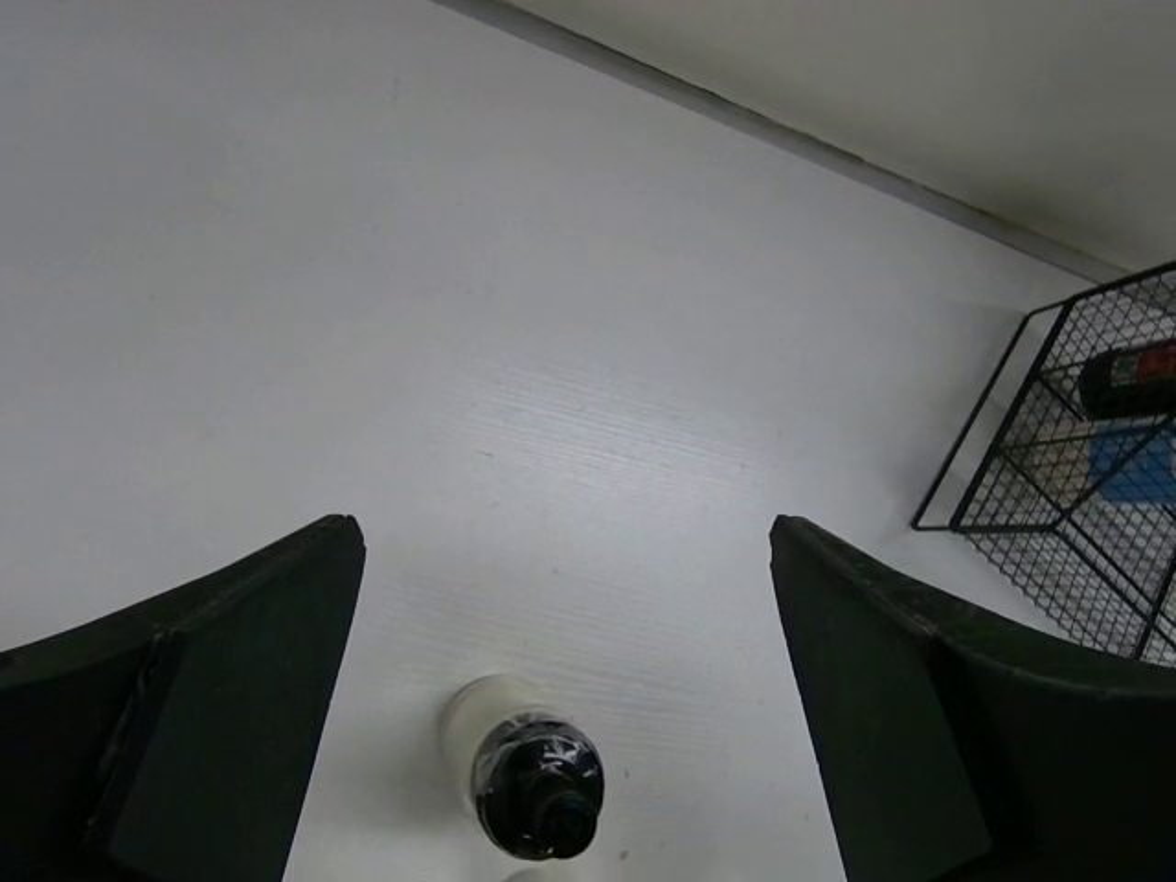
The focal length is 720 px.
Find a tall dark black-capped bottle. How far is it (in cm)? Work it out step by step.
Location: (528, 772)
Edge pixels: (468, 808), (580, 730)
Size in pixels = sqrt((580 - 468)^2 + (808 - 730)^2) = 136 px
Actual size: about 5.7 cm
Distance from the camera = focal length * actual size / size in pixels = 720 * 5.7 / 136 = 30.2 cm
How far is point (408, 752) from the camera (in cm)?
39.4
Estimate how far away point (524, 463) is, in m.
0.435
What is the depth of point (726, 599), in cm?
46.8
